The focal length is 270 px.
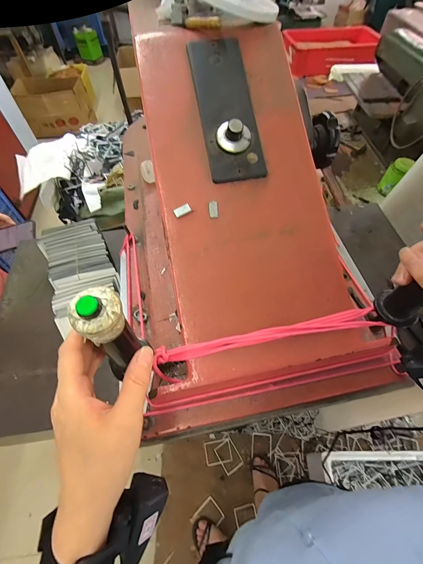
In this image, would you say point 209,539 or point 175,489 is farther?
point 175,489

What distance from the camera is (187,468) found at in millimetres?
1119

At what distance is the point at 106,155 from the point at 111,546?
1.27 metres

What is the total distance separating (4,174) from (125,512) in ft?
6.98

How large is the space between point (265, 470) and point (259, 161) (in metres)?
1.19

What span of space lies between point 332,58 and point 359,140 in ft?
1.82

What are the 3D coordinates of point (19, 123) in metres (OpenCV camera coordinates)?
(-1.361, -1.120, 1.925)

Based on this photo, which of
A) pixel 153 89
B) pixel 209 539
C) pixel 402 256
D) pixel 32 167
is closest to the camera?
pixel 402 256

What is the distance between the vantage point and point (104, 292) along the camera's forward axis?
21.7cm

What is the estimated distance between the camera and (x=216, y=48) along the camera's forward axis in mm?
356

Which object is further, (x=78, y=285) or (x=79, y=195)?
(x=79, y=195)

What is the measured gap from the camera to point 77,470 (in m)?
0.19

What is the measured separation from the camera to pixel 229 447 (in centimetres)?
115.2

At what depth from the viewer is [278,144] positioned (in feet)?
1.15

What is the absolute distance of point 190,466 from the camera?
1.12 m

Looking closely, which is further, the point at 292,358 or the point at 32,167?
the point at 32,167

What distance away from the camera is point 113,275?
0.50 metres

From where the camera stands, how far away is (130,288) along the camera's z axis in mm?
425

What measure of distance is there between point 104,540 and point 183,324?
0.19m

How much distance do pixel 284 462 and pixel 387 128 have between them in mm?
1449

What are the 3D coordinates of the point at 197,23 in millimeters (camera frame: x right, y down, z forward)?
(-19, -338, 355)

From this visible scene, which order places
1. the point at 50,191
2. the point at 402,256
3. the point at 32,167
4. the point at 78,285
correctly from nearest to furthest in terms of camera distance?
the point at 402,256 → the point at 78,285 → the point at 32,167 → the point at 50,191

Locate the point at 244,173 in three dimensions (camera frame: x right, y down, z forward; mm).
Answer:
(41, -134, 335)
